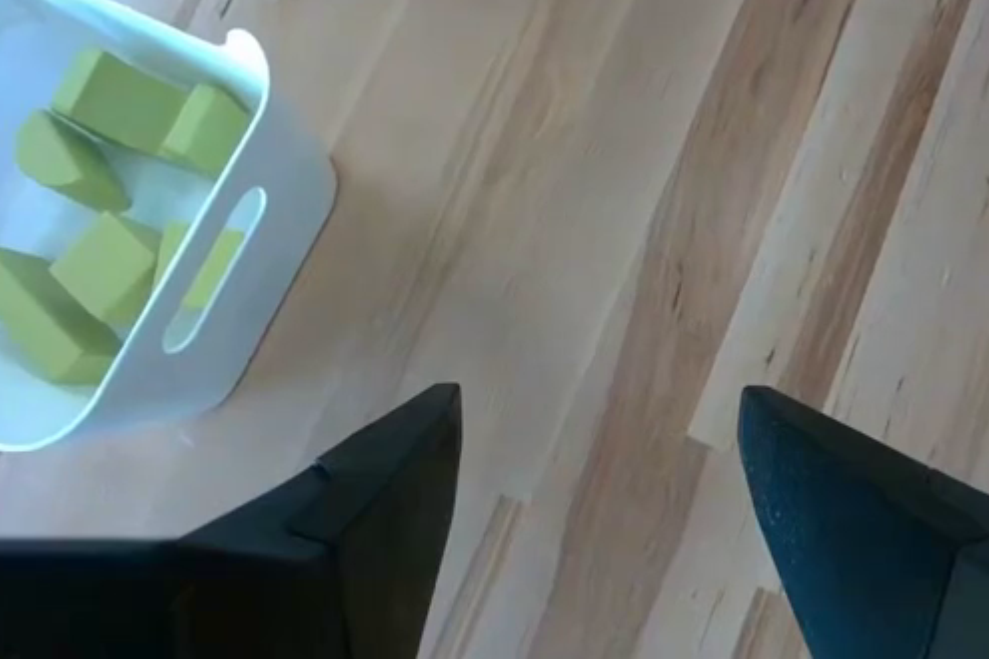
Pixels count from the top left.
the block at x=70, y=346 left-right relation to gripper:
Left.
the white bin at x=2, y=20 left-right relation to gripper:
Left.
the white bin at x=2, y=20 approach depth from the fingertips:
0.210 m.
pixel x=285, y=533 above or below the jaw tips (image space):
Below.
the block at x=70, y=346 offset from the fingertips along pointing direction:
0.111 m.
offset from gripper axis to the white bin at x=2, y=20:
Left by 0.253 m / up by 0.077 m.
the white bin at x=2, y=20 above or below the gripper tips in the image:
Above.
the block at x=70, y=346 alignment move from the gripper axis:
Left by 0.181 m / down by 0.036 m.
